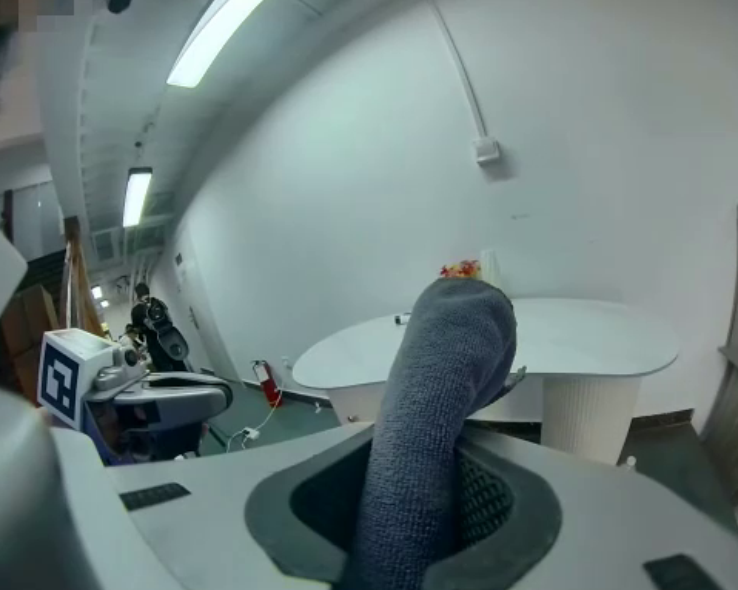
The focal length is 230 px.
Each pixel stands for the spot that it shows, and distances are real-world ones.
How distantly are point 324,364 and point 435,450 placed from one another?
0.763 m

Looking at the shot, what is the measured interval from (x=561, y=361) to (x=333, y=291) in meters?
1.183

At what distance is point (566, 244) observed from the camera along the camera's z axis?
2.170ft

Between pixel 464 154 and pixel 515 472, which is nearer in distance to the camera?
pixel 515 472

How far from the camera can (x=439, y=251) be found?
37.67 inches

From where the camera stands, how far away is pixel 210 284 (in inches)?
97.64

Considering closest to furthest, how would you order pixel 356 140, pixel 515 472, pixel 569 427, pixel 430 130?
1. pixel 515 472
2. pixel 569 427
3. pixel 430 130
4. pixel 356 140

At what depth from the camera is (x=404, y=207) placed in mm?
994

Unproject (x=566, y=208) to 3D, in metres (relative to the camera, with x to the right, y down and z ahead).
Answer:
(0.683, -0.325, 0.632)

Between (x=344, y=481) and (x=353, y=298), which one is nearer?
(x=344, y=481)

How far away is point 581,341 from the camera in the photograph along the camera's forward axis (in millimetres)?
408

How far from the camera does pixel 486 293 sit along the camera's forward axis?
0.350 ft

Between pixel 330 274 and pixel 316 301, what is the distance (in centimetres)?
23.0

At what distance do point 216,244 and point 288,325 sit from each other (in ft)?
3.968

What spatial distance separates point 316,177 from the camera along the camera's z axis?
1227 millimetres

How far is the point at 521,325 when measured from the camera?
59.0cm

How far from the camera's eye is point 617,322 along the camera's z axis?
1.325 feet

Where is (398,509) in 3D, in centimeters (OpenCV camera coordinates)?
(0.7, 7.4, 6.2)

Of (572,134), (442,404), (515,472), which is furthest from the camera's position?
(572,134)

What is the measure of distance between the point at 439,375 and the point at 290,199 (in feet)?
5.008

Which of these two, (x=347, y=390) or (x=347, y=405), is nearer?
(x=347, y=390)

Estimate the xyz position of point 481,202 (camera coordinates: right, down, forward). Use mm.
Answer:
(421, -365, 807)
